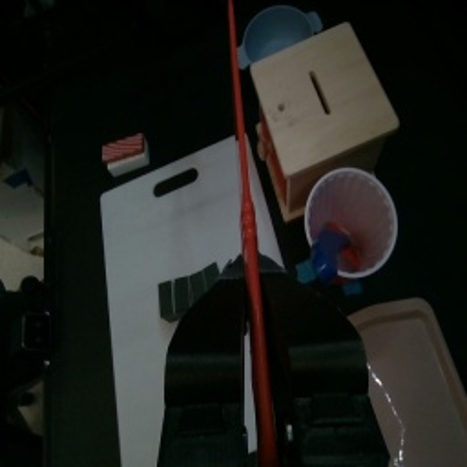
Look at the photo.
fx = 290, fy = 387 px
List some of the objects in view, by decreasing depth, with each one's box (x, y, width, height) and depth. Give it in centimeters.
1. blue plastic object: [4, 170, 29, 18], 107.2 cm
2. blue plastic object: [237, 5, 86, 64], 54.1 cm
3. red and white block: [102, 133, 48, 44], 50.3 cm
4. white cutting board: [100, 137, 183, 330], 47.7 cm
5. wooden box: [250, 22, 148, 199], 38.5 cm
6. white plastic cup: [305, 168, 93, 111], 36.7 cm
7. beige plastic tray: [350, 299, 117, 168], 34.7 cm
8. blue plastic object: [312, 228, 38, 55], 31.6 cm

